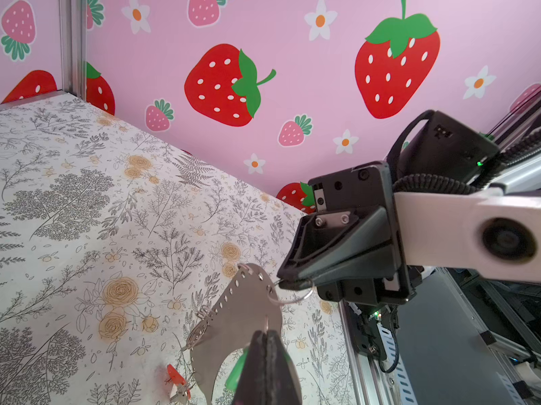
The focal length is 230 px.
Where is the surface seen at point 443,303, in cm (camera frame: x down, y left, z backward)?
(28.5, -52.1, -67.9)

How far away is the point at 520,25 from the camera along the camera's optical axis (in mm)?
483

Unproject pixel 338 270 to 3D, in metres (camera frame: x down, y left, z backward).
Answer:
(0.037, -0.039, -0.132)

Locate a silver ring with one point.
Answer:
[293, 296]

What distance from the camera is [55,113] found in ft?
1.51

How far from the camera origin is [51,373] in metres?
0.21

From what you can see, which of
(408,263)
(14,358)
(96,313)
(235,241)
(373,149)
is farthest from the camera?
(373,149)

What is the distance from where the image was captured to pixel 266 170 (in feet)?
2.21

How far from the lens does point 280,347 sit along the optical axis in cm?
8.0

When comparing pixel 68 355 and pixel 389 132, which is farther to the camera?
pixel 389 132

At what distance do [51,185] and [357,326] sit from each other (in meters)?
0.57

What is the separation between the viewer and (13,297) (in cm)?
23.3

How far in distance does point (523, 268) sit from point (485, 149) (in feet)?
0.35

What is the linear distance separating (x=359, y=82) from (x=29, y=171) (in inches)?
25.56

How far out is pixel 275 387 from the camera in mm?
63

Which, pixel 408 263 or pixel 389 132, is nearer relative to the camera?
pixel 408 263

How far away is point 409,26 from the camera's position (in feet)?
1.61

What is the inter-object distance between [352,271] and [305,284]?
35mm
